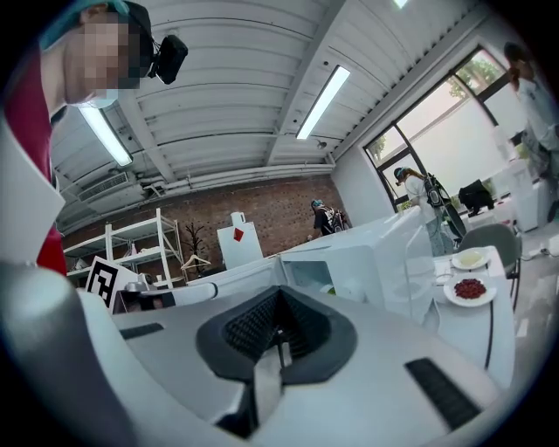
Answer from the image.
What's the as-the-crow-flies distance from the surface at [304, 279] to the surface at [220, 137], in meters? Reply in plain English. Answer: Taking depth into account, the surface at [304, 279] and the surface at [220, 137] are 2.008m apart.
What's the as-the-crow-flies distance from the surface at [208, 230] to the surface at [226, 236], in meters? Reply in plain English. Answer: Taking depth into account, the surface at [208, 230] and the surface at [226, 236] are 0.681m apart.
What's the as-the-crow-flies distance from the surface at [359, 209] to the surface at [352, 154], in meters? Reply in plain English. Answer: Taking depth into account, the surface at [359, 209] and the surface at [352, 154] are 1.301m apart.
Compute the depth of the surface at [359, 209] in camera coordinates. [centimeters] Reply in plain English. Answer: From the lens, the surface at [359, 209] is about 282.3cm away.
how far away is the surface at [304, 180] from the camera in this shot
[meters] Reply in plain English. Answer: Relative to the camera, the surface at [304, 180] sits at a depth of 2.998m.
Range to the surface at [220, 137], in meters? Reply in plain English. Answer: Relative to the camera, the surface at [220, 137] sits at a depth of 1.610m.
